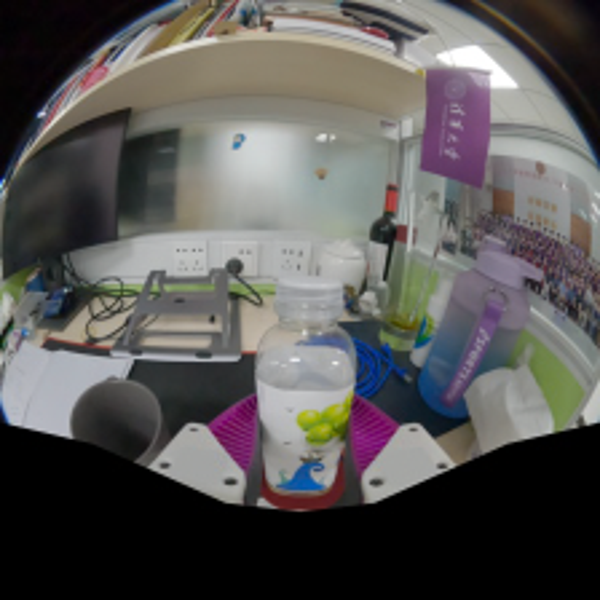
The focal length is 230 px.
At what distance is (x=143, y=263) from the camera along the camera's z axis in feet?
1.472

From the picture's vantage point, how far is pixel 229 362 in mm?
316

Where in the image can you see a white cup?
(510, 411)

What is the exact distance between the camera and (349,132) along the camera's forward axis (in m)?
0.432

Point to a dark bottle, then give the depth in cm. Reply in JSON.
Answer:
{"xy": [384, 263], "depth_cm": 48.1}

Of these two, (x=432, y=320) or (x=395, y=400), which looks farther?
(x=432, y=320)

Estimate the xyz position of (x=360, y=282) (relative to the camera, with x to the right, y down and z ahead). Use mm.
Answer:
(118, -32, 461)

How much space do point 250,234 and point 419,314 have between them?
379 mm

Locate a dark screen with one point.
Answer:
(68, 188)

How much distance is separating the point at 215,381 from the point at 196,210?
14.62 inches

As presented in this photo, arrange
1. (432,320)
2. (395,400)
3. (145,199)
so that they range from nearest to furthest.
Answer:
1. (395,400)
2. (432,320)
3. (145,199)

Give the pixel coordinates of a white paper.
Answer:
[68,384]

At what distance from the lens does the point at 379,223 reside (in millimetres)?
472

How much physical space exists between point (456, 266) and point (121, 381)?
0.466 metres

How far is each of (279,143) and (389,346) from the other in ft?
1.520

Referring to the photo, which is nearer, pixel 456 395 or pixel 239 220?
pixel 456 395

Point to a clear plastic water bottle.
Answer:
[306, 397]

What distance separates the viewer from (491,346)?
0.169 meters

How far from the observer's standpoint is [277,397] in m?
0.102

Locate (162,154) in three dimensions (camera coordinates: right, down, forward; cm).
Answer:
(-31.2, -32.3, 37.3)

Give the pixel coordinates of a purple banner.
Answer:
(459, 119)

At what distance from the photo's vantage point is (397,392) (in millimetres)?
286

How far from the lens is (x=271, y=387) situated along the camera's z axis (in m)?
0.102
